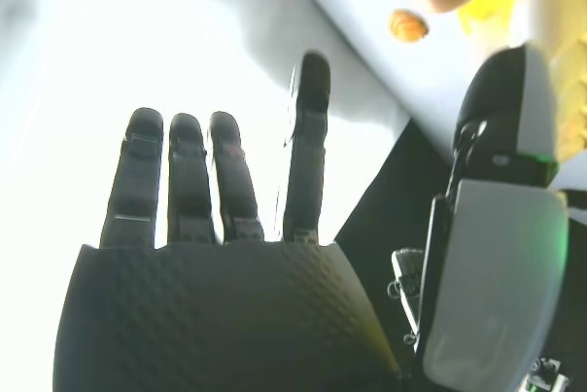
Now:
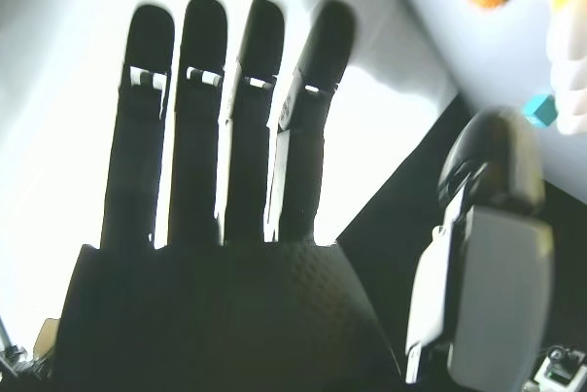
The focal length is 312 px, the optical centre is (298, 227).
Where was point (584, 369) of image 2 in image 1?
[561, 378]
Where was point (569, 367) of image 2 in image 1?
[547, 377]
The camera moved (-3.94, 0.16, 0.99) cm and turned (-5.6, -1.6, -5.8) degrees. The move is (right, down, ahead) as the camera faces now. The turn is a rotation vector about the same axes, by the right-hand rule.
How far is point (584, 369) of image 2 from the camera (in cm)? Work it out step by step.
Same point in image 1: (561, 378)
Lens distortion: too large to triangulate
Depth by eye ≈ 34.3 cm
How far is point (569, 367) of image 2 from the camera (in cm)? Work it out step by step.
Same point in image 1: (547, 377)
Lens distortion: too large to triangulate
Depth by eye ≈ 35.1 cm
